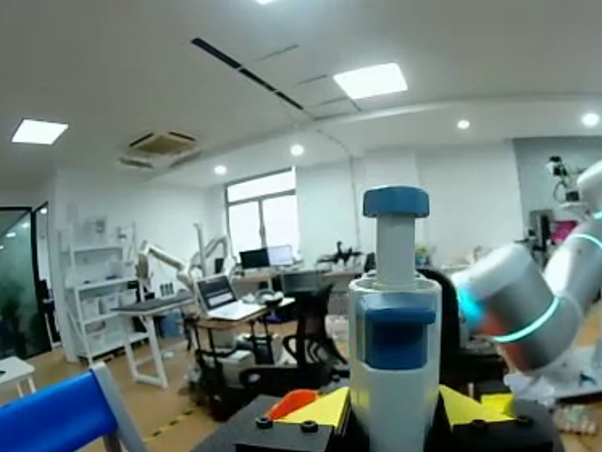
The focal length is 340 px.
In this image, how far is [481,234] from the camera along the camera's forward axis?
15.343ft

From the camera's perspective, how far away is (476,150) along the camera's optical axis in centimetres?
477.6

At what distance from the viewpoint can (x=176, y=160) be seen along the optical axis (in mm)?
4891

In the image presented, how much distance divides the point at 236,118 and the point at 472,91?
8.538 ft

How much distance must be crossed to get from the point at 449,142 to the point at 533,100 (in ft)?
6.371

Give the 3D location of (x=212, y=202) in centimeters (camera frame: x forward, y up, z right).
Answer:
(657.7, 47.3, -175.6)

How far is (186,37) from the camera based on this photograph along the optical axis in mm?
2060

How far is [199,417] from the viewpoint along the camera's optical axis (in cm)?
217.8

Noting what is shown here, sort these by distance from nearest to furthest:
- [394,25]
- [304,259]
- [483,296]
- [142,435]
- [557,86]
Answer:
[483,296] < [142,435] < [394,25] < [557,86] < [304,259]

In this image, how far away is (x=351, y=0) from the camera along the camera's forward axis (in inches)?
72.75

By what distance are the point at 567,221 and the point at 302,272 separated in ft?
14.051

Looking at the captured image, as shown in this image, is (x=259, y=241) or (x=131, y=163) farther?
(x=259, y=241)

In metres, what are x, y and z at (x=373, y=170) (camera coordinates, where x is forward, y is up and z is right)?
(5.405, 0.908, 1.144)

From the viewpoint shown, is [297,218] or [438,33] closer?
[438,33]

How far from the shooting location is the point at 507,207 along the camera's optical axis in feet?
14.927

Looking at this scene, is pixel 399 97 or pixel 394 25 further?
pixel 399 97

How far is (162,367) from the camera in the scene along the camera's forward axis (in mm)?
2858

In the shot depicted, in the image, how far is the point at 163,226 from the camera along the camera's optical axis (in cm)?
548.9

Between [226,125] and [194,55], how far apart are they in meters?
1.595

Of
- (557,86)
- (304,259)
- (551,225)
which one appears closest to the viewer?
(557,86)

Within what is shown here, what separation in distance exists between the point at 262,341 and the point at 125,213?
3.339 m

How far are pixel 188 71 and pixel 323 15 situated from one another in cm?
118.4

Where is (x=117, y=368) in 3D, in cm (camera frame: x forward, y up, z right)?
(340.0, -154.5, -229.4)
